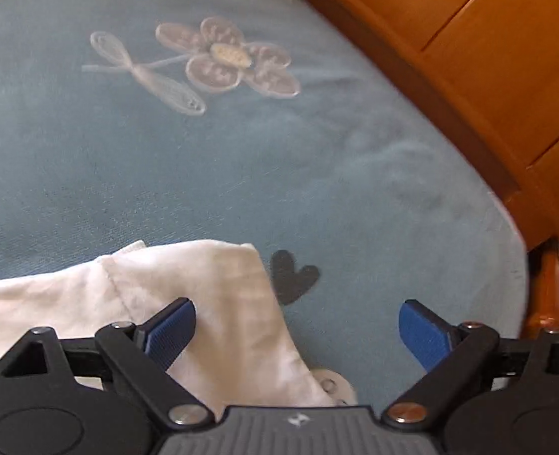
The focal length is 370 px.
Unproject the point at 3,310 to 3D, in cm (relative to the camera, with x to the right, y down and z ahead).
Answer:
(-12.1, 3.7, 12.7)

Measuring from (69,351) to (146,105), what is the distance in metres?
0.217

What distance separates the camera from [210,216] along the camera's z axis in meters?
0.233

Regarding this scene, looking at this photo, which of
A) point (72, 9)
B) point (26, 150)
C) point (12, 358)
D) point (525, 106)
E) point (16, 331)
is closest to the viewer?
point (12, 358)

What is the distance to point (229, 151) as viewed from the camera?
27.6 centimetres

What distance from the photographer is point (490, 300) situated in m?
0.351

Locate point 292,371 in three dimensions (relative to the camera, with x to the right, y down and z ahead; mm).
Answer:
(6, 69, 169)

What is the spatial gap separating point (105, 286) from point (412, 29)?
601mm

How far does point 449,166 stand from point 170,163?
0.398 m

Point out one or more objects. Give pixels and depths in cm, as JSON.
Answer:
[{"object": "white garment", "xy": [26, 304], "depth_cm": 13.3}, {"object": "wooden headboard", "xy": [502, 27], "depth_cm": 44.7}]

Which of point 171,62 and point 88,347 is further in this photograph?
point 171,62

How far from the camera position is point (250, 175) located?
0.896 ft

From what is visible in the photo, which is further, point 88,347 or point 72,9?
point 72,9

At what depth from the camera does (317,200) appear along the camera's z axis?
0.293 meters

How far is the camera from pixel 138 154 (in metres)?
0.230

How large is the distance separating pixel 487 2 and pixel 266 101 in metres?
0.427

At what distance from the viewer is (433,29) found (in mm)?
512

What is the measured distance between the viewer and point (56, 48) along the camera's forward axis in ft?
0.782
